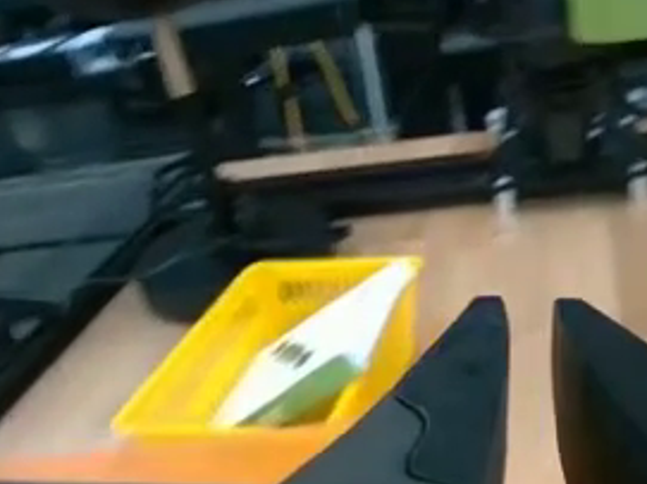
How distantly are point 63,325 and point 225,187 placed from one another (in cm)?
15.1

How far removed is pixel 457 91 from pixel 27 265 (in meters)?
2.583

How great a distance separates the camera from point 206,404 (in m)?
0.428

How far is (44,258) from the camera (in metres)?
3.182

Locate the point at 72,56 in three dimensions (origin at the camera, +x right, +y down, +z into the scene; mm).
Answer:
(-644, -489, 2108)

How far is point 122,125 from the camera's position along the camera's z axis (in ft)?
11.799

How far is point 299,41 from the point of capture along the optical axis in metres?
0.974

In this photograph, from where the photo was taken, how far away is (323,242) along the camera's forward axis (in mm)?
582

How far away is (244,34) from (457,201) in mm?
472

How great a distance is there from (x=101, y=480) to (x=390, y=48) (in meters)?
0.709

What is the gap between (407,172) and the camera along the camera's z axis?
2.263 feet

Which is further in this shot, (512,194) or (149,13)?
(512,194)

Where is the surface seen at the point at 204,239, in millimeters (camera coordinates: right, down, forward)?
(-89, -3, 615)

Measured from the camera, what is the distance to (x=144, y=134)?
358.7 centimetres

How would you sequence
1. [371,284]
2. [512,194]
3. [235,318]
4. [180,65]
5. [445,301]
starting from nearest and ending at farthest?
[371,284] < [235,318] < [445,301] < [180,65] < [512,194]

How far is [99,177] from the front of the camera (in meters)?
3.765

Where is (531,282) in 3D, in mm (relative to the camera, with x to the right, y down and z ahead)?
(139, 27, 505)

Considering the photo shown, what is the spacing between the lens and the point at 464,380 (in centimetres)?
7.8

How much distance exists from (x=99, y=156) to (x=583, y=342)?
3779 mm

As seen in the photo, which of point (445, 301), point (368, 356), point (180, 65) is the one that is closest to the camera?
point (368, 356)

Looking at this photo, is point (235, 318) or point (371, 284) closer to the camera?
point (371, 284)

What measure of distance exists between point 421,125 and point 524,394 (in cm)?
62.0

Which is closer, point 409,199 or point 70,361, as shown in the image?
point 70,361
